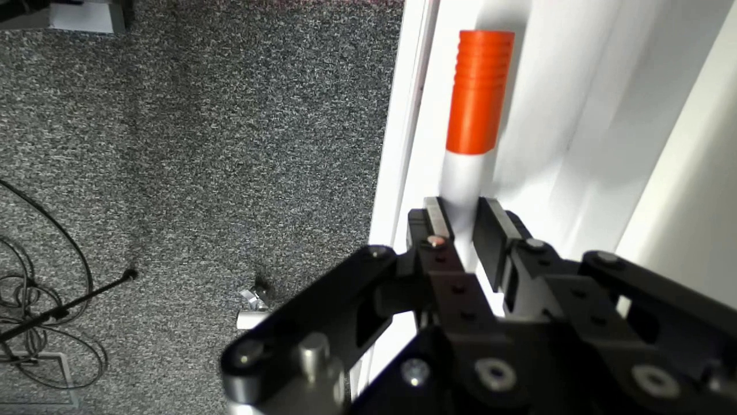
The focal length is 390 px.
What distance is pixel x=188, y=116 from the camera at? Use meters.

0.809 meters

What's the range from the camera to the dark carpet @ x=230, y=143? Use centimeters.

84.0 centimeters

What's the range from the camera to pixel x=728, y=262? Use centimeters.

40.9 centimeters

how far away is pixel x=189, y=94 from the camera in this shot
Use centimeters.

79.1 centimeters

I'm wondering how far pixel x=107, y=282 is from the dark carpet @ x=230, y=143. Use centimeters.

48.8 centimeters

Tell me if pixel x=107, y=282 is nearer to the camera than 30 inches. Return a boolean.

False

